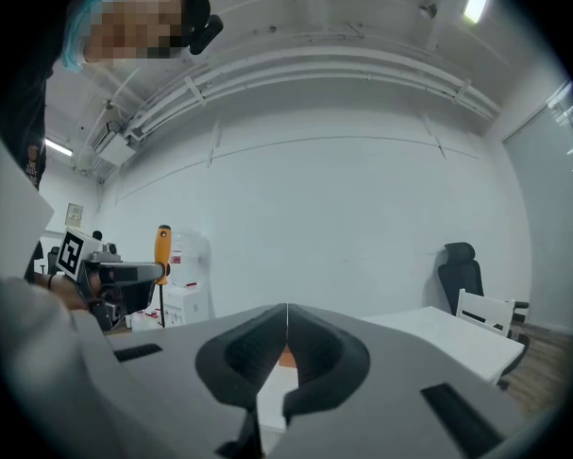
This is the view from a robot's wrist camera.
Is the gap between the camera and the spot at (317, 144) smaller than 600 millimetres? Answer yes or no.
Answer:
No
Determine whether the spot at (335, 175) is positioned at a distance of less than 2100 millimetres from the camera. Answer yes or no.
Answer:
Yes
what's the real distance the spot at (395, 241) to the spot at (335, 175)
A rough figure will do. Write numbers in words.
Answer:
Six hundred ninety-three millimetres
is the spot at (281, 272) nearer to camera compared to the spot at (198, 192)
Answer yes or no.
Answer:
Yes
What's the depth of the spot at (378, 179) in this frame? A rough figure will do. Write numbers in words.
Answer:
One thousand four millimetres
The spot at (317, 144) to the spot at (378, 179), how far? A rough figure will do. Write numbers in words.
Answer:
Six hundred fourteen millimetres
